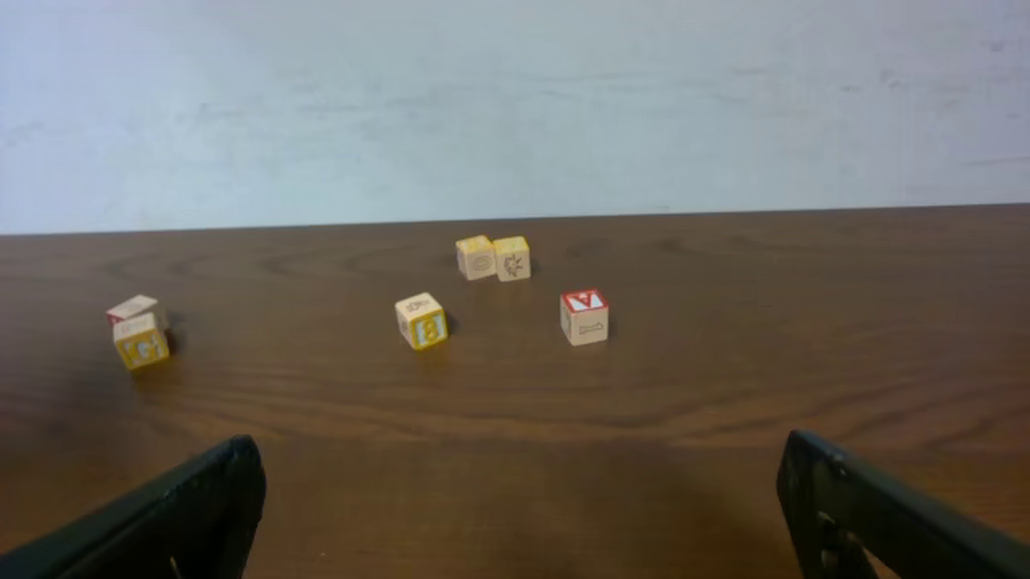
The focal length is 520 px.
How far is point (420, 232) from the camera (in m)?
0.601
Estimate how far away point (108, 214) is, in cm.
67.2
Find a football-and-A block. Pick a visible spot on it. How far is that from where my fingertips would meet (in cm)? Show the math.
Where the fingertips would meet: at (509, 479), depth: about 9.5 cm
Football-and-A block: at (509, 248), depth: about 47.9 cm
Forward = object depth - fingertip depth = 47.9 - 9.5 = 38.4 cm
Right of the fingertips: about -0.1 cm
Down from the fingertips: about -7.0 cm
Distance = sqrt(forward^2 + right^2 + down^2) = sqrt(38.4^2 + (-0.1)^2 + (-7.0)^2) = 39.0 cm
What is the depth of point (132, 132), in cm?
61.3
